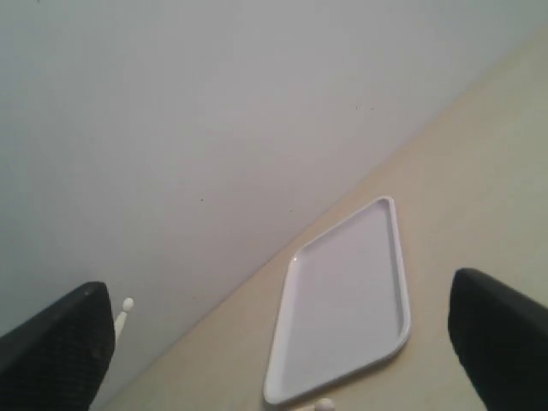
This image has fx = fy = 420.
Q1. wrist cam says up or down from the tool axis for the tray at pixel (345, 316)?
A1. down

Q2. what sideways move puts the gripper in line with the tray at pixel (345, 316)? Report lengths in cm.
A2. right 8.5 cm

